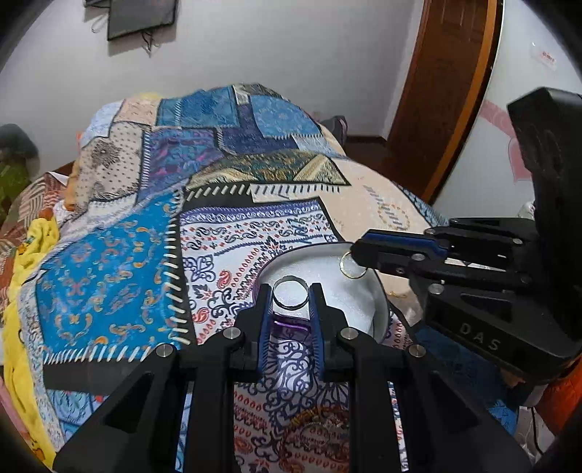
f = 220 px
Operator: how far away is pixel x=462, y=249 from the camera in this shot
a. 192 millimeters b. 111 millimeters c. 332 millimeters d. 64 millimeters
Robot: b
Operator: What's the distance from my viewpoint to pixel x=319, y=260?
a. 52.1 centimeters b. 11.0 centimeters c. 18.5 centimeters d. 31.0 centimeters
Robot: c
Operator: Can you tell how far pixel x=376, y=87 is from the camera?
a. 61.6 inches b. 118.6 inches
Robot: a
